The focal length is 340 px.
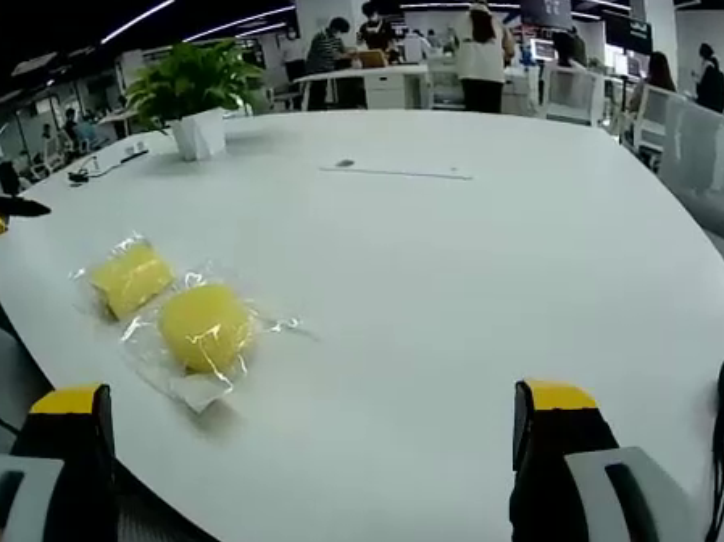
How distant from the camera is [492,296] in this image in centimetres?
31.2

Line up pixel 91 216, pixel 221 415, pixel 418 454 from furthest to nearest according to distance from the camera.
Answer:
pixel 91 216 > pixel 221 415 > pixel 418 454

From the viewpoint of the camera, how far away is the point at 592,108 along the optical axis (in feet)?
6.162

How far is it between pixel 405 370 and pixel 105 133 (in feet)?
20.403

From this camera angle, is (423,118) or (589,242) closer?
(589,242)

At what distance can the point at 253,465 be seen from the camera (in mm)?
193

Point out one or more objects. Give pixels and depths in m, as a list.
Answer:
- round block [207, 326]: 0.246 m

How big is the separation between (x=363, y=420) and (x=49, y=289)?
1.630 feet

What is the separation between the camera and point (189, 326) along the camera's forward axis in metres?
0.247

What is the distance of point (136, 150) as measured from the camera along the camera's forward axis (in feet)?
3.511

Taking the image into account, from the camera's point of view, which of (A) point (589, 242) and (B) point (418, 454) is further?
(A) point (589, 242)

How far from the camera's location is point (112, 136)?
13.877 feet

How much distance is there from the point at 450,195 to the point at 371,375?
12.94 inches

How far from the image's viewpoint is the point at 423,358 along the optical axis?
10.30 inches

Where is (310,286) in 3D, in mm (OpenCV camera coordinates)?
(-53, 16, 347)

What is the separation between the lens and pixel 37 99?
125.90 inches

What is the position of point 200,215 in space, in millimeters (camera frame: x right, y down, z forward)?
(-262, -89, 506)

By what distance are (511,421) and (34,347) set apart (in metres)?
0.497
